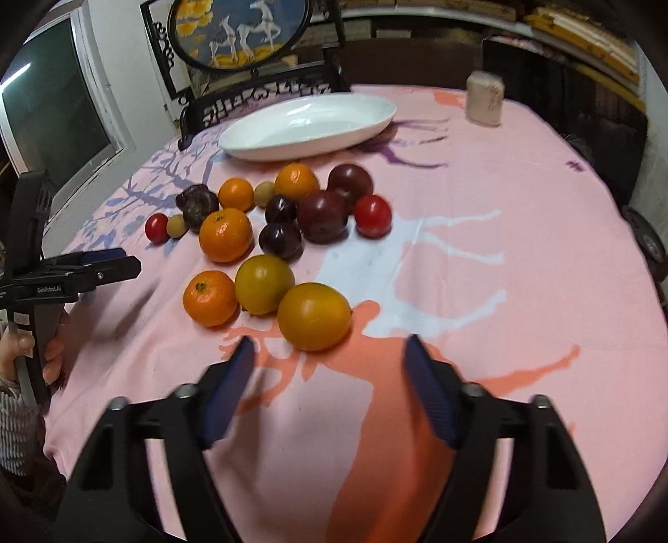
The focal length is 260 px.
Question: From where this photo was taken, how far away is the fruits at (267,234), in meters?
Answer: Estimated at 0.174 m.

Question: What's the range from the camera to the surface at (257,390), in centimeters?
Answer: I'd estimate 12.8 cm.

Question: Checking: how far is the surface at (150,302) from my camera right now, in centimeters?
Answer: 18.4 cm.

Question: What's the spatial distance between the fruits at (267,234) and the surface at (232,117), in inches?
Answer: ~19.4 in

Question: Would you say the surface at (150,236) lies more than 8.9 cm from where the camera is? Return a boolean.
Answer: true

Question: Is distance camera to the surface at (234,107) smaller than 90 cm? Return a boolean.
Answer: true

